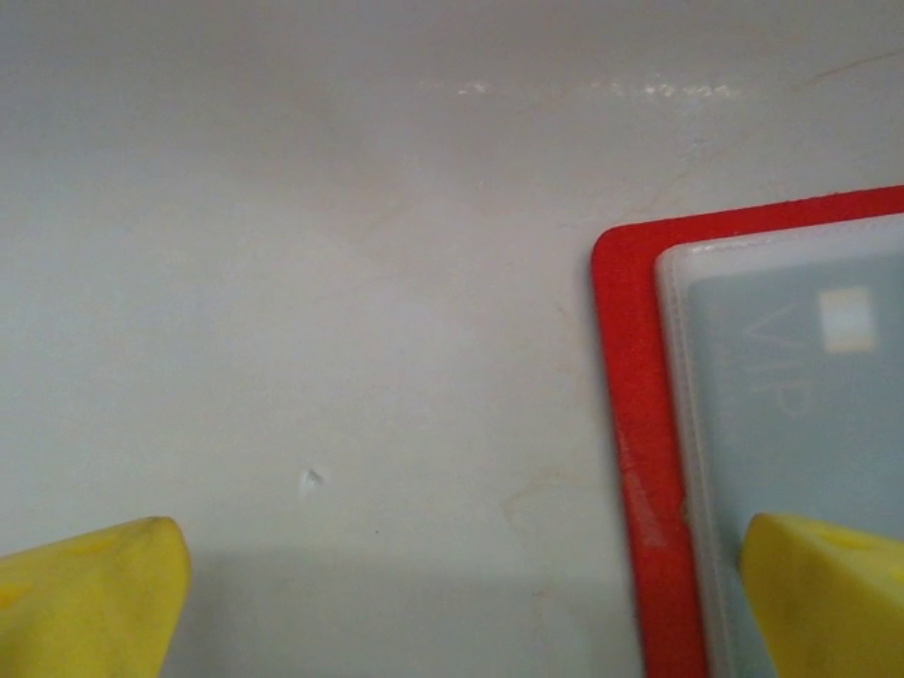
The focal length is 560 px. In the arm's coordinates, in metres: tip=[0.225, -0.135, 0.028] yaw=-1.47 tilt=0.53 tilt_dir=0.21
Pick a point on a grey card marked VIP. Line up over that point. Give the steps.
Grey card marked VIP: at (791, 408)
Going straight down, the gripper lands at: (468, 518)
Error right in the picture ~ 0.062 m
Error up in the picture ~ 0.021 m
Picture right, in the arm's axes = (cos(yaw), sin(yaw)) = (cos(-1.47), sin(-1.47)) = (0.101, -0.995)
Picture up, in the arm's axes = (-sin(yaw), cos(yaw)) = (0.995, 0.101)
Move = error right * picture right + error up * picture up = 0.062 * (0.101, -0.995) + 0.021 * (0.995, 0.101) = (0.027, -0.060) m
New position = tip + move = (0.225, -0.135) + (0.027, -0.060) = (0.252, -0.195) m
Distance to move = sqrt(0.027**2 + (-0.060)**2) = 0.066 m
Lined up already (within 0.02 m)? 0.066 >= 0.02, so no
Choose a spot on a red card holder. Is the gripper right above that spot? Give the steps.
Red card holder: at (630, 424)
Going straight down, the gripper lands at: (468, 518)
Error right in the picture ~ 0.032 m
Error up in the picture ~ 0.018 m
Picture right, in the arm's axes = (cos(yaw), sin(yaw)) = (cos(-1.47), sin(-1.47)) = (0.101, -0.995)
Picture up, in the arm's axes = (-sin(yaw), cos(yaw)) = (0.995, 0.101)
Move = error right * picture right + error up * picture up = 0.032 * (0.101, -0.995) + 0.018 * (0.995, 0.101) = (0.021, -0.030) m
New position = tip + move = (0.225, -0.135) + (0.021, -0.030) = (0.246, -0.165) m
Distance to move = sqrt(0.021**2 + (-0.030)**2) = 0.037 m
Lined up (within 0.02 m)? 0.037 >= 0.02, so no
